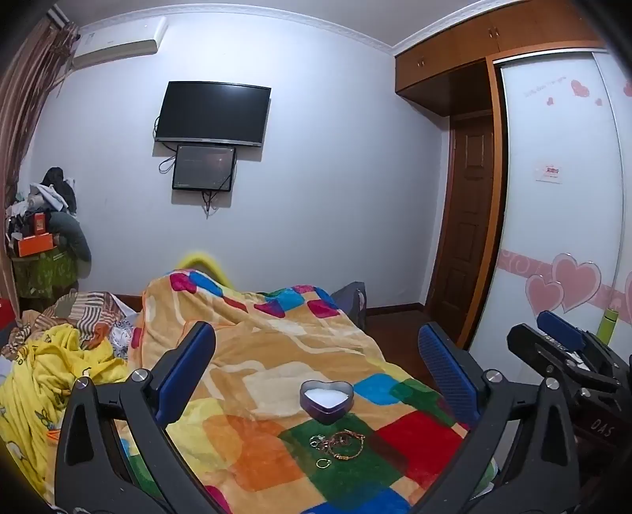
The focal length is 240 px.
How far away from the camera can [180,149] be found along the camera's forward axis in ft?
4.089

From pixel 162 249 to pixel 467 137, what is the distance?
267.7cm

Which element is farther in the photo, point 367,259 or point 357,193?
point 367,259

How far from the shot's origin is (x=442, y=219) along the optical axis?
2.115m

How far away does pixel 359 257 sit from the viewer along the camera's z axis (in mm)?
1970

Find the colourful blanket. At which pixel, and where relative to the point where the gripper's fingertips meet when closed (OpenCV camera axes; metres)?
[277, 356], offset (-0.090, 0.198, 0.390)

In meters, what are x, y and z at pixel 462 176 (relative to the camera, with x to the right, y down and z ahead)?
(1.339, -0.715, 1.861)

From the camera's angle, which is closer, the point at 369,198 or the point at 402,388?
the point at 402,388

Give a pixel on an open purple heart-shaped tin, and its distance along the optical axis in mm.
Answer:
(326, 399), 389 mm

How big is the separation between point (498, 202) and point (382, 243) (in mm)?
1127

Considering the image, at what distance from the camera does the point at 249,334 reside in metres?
0.567

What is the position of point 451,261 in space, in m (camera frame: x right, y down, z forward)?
(1.245, 0.065, 2.003)

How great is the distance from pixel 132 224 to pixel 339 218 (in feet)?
4.988

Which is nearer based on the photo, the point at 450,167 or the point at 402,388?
the point at 402,388

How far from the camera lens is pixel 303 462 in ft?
0.830

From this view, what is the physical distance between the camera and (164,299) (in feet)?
2.255

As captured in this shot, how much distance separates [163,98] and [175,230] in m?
0.945

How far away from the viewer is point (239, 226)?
5.167ft

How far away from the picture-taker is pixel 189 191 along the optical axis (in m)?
1.397

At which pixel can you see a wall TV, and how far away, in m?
(213, 113), 1.264 m
